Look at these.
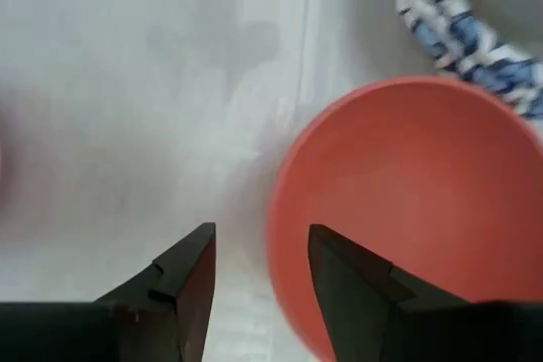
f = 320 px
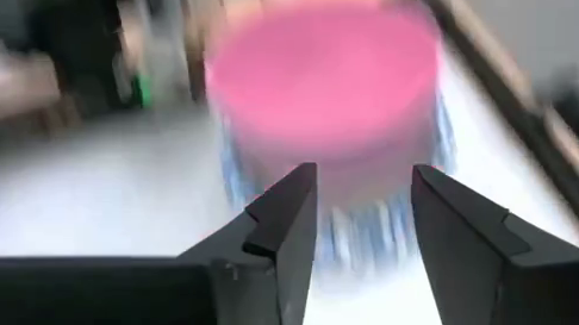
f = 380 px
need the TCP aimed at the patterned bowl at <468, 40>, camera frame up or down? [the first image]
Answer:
up
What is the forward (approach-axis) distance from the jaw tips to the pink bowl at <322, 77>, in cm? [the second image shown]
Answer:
15.5 cm
